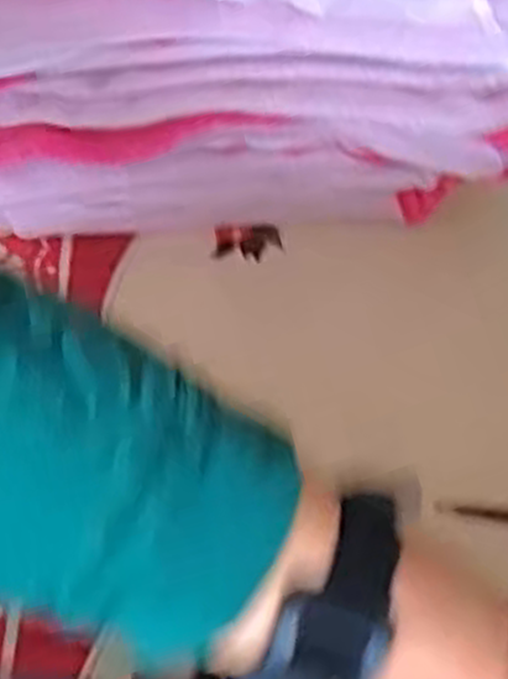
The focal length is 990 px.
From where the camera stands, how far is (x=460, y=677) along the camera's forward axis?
0.312 metres

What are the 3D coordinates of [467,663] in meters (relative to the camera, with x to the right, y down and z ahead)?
(0.062, 0.094, 0.313)

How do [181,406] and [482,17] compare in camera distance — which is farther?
[482,17]

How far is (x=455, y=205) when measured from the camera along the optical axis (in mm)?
717

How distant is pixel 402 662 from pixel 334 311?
1.429 ft

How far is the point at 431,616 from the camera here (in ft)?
1.030

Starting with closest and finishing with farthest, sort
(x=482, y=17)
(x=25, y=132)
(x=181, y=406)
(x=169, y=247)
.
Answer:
(x=181, y=406), (x=482, y=17), (x=25, y=132), (x=169, y=247)

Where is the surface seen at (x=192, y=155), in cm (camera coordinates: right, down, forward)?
(-4.1, -12.3, 65.0)

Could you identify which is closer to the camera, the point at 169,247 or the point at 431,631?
the point at 431,631

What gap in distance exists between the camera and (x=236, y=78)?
60.6 cm

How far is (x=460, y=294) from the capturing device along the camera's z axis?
0.723m

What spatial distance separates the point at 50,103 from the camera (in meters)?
0.621

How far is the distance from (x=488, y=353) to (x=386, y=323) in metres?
0.073

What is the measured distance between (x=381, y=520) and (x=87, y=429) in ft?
0.328

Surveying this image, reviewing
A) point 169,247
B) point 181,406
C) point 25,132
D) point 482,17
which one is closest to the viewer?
point 181,406

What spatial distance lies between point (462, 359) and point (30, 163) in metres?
0.333

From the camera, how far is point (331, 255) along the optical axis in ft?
2.386

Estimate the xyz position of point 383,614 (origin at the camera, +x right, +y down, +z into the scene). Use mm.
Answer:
(37, 79, 306)

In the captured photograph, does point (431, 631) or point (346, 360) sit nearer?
point (431, 631)

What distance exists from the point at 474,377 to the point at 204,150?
0.251 meters

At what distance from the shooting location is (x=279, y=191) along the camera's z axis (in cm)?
68.8

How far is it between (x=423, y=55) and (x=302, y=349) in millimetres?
237

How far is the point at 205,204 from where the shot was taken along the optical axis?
698 millimetres
